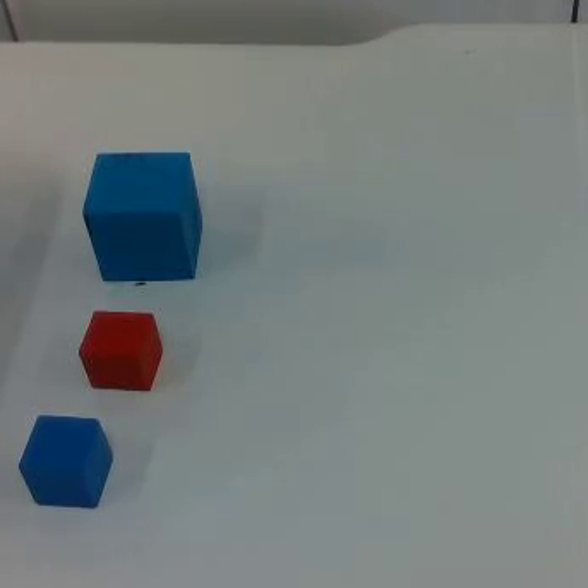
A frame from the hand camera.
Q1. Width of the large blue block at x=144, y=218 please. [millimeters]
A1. around 63 millimeters

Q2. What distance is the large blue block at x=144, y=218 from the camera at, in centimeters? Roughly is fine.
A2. around 53 centimeters

